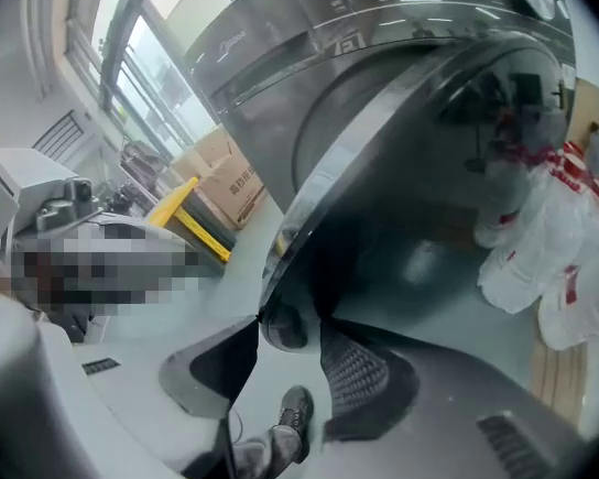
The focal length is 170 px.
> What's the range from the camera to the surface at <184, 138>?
About 70.4 inches.
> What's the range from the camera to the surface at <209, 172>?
About 41.6 inches.
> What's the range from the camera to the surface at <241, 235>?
About 49.9 inches.
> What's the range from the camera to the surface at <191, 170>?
About 40.9 inches.
